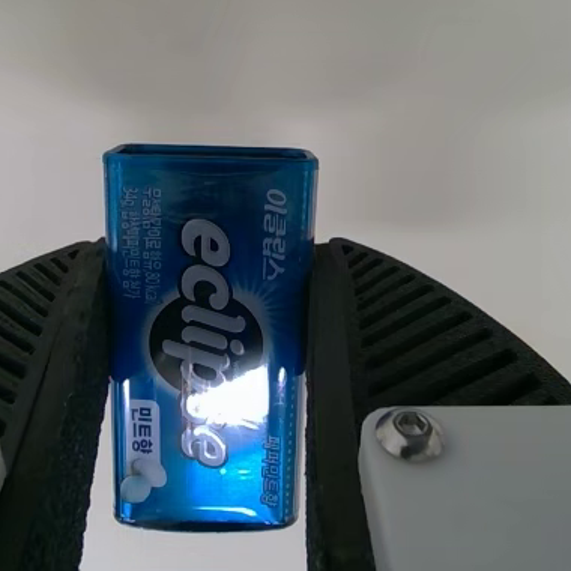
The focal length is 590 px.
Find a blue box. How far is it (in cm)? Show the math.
Position in the image: (208, 223)
Edge pixels: (199, 530), (210, 148)
Span in pixels = √((210 − 199)² + (530 − 148)²) = 382 px
Real span ≈ 7.2 cm
Depth = focal length × real span ÷ span in pixels = 590 × 7.2 ÷ 382 = 11.1 cm
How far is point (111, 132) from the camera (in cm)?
20.0
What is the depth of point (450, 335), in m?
0.086
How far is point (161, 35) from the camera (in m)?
0.194
